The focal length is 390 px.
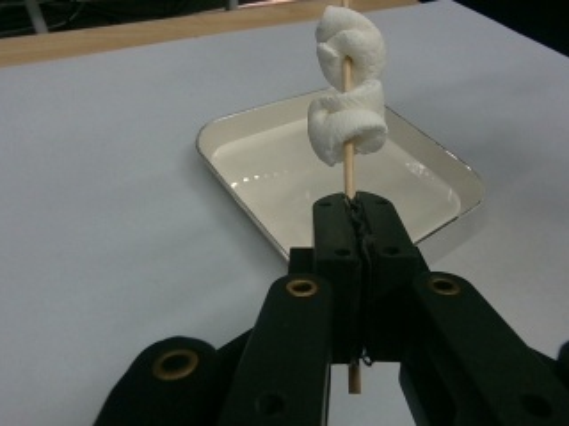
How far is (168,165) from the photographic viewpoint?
0.861ft

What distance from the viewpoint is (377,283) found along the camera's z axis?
0.07 m

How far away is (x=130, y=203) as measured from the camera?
0.24 m

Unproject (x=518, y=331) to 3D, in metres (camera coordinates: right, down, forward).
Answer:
(0.125, 0.063, 0.196)

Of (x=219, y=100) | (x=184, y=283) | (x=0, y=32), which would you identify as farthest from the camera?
(x=0, y=32)

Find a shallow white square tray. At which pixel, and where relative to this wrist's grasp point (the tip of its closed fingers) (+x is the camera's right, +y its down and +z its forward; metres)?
(292, 167), offset (-0.012, -0.039, 0.154)

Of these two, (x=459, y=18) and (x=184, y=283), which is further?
(x=459, y=18)

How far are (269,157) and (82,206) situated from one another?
4.69 inches

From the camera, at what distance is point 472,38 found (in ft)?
1.53

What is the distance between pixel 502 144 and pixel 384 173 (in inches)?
4.87

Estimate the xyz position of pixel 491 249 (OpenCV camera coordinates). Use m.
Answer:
(0.130, 0.023, 0.233)

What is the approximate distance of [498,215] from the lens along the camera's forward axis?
25.4 cm

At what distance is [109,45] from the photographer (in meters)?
0.40

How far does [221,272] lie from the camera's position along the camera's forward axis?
0.685 ft

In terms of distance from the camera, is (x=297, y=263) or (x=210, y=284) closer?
(x=297, y=263)

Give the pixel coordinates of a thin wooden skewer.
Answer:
(347, 174)

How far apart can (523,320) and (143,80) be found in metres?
0.33

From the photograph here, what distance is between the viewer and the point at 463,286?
0.07 m

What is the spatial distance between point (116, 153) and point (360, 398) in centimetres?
21.4
